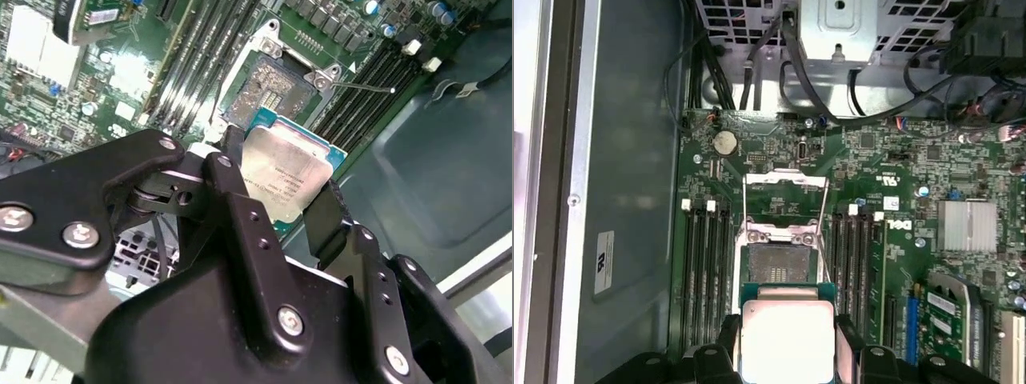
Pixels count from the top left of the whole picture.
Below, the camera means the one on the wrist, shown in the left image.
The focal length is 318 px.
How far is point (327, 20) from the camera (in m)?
0.214
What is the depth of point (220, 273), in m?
0.076
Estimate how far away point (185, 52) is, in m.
0.228
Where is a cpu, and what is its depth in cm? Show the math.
Location: (286, 180)
Edge pixels: (242, 147), (317, 193)
Size in pixels = sqrt((317 - 242)^2 + (193 - 147)^2) = 88 px
Physical size ≈ 4.3 cm
Depth = focal length * physical size / size in pixels = 318 * 4.3 / 88 = 15.5 cm
